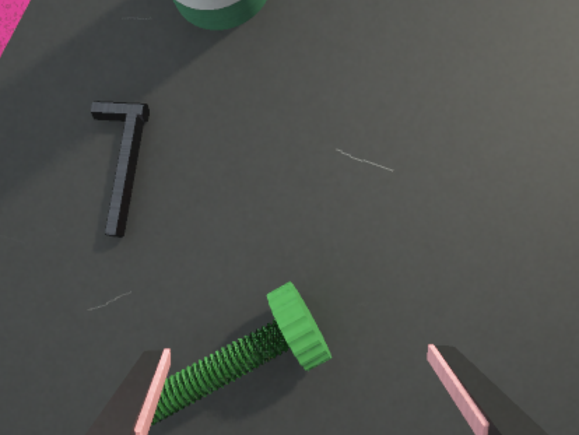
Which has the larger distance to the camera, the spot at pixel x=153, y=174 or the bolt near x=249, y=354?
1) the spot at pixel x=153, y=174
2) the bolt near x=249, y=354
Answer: 1
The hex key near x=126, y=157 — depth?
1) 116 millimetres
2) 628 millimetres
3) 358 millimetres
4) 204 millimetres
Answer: 4
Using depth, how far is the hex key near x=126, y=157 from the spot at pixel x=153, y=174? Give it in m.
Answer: 0.012 metres
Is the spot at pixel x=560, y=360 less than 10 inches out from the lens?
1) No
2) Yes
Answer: 2
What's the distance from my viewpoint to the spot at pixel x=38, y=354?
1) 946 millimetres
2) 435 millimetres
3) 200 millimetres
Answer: 3
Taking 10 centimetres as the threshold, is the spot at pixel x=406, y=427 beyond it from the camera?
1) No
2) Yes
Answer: 2
